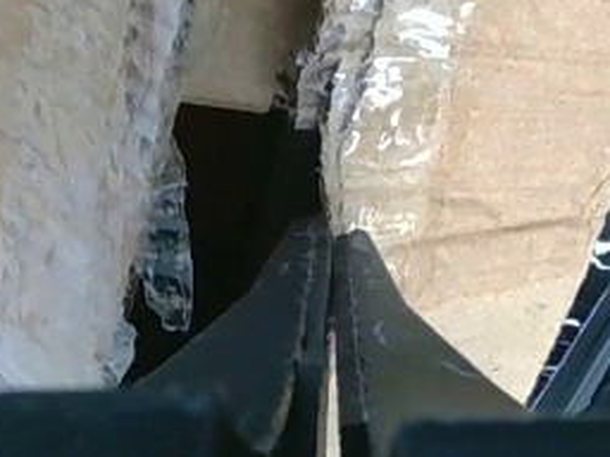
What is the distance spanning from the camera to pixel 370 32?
0.129 metres

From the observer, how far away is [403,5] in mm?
129

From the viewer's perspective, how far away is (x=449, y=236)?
0.161 metres

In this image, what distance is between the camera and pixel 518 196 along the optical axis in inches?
6.47

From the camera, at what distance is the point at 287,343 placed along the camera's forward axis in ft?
0.300

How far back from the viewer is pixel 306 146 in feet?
0.449

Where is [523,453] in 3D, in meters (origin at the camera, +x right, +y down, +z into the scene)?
(0.008, 0.008, 0.036)

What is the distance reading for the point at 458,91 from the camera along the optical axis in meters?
0.142

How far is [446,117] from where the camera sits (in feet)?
0.473

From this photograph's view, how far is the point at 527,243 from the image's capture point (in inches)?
6.84
